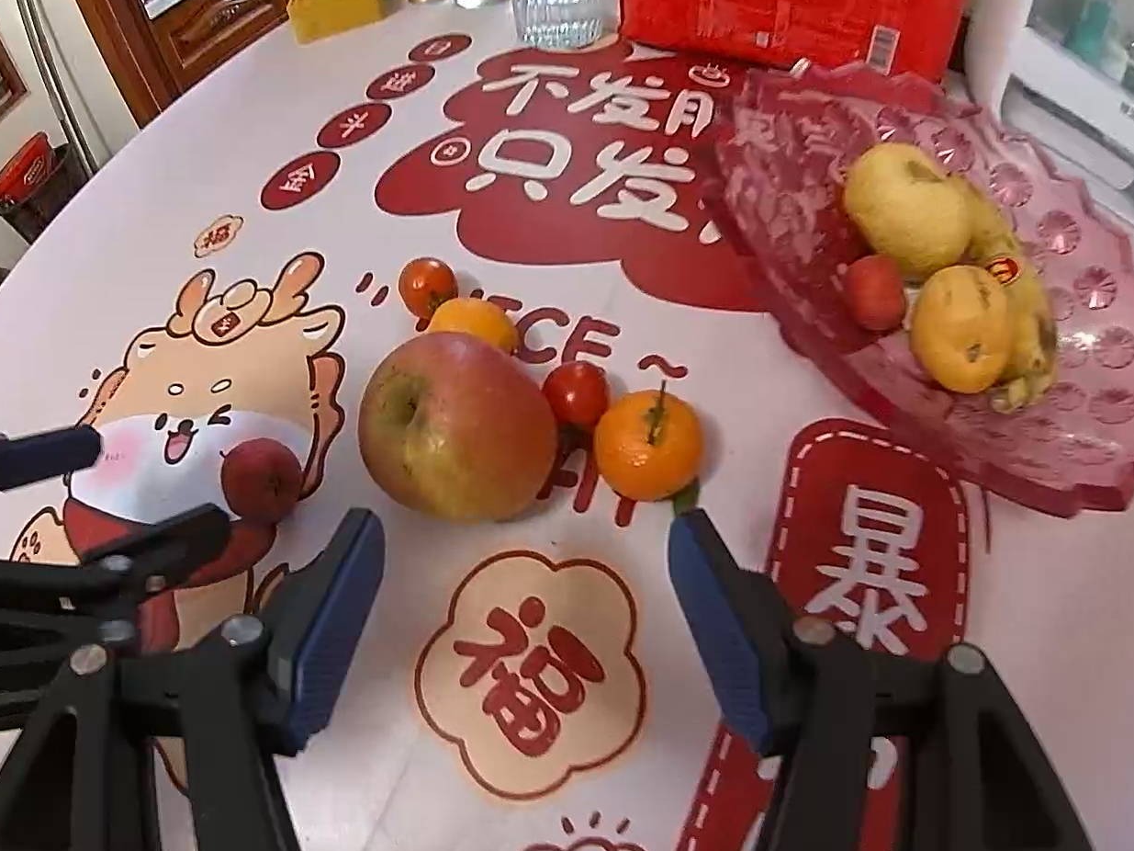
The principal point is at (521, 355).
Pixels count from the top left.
Query: Estimate the offset from the camera to the mandarin in millimeters, expressed along x right, y down, z forward.
Result: (40, 24, 180)
Query: Estimate the camera-relative 3D coordinates of the big apple. Units: millimeters. Axes: x right, y down, z forward.
Result: (-21, 20, 164)
